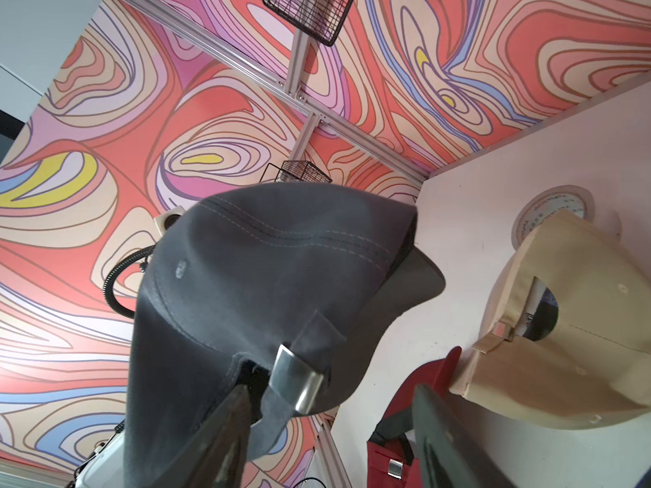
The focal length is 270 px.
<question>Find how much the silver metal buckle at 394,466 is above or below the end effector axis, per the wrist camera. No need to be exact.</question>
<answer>Go 14 inches down.</answer>
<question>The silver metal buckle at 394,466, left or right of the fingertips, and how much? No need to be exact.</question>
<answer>Just about 3 inches to the right.</answer>
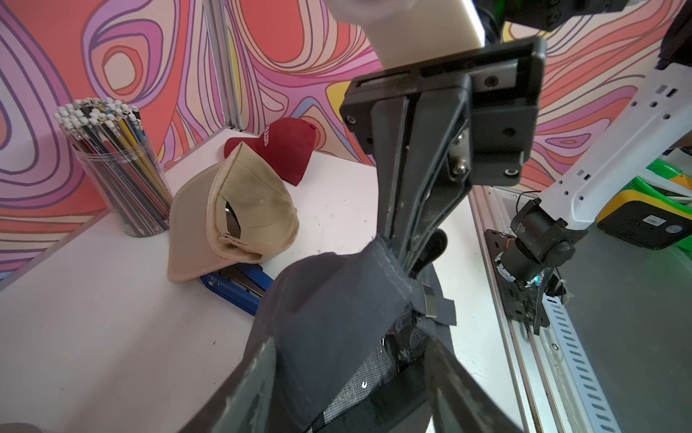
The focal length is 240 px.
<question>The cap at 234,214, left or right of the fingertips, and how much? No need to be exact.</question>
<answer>Just about 8 inches to the left.</answer>
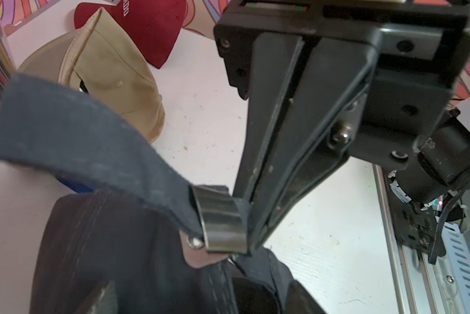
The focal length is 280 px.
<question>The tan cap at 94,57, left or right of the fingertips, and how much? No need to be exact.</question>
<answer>Just about 6 inches to the left.</answer>
